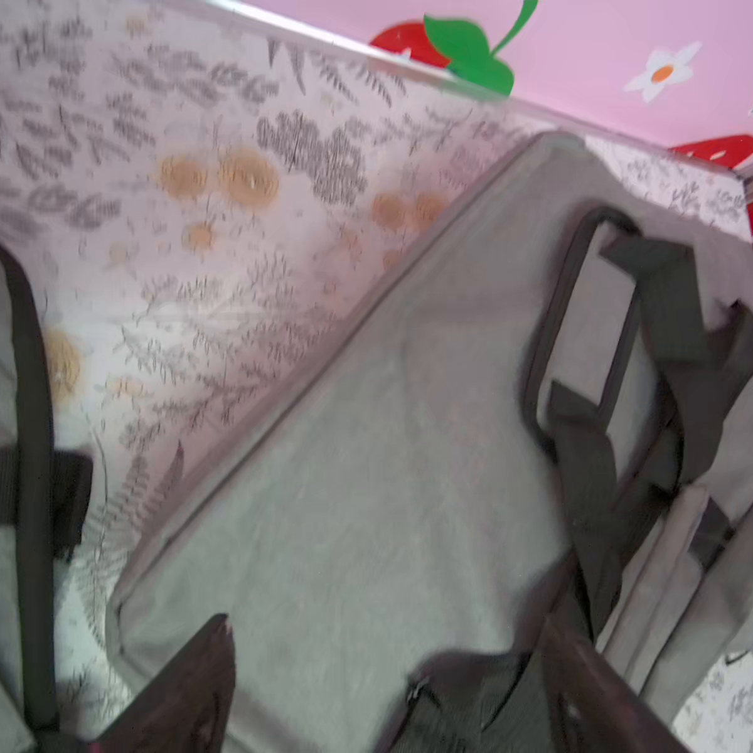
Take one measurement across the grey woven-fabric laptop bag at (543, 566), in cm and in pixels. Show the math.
True size ≈ 31.1 cm
Endpoints: (320, 346), (681, 702)
Size in pixels = √((681 - 320)² + (702 - 346)²) = 507 px
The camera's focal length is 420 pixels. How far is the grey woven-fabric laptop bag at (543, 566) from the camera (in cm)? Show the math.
Distance = focal length · true size / size in pixels = 420 · 31.1 / 507 = 25.8 cm
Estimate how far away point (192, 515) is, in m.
0.190
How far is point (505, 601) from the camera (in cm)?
23.8
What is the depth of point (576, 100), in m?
0.421
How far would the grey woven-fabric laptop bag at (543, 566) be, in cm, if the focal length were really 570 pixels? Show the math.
Distance = focal length · true size / size in pixels = 570 · 31.1 / 507 = 35.0 cm
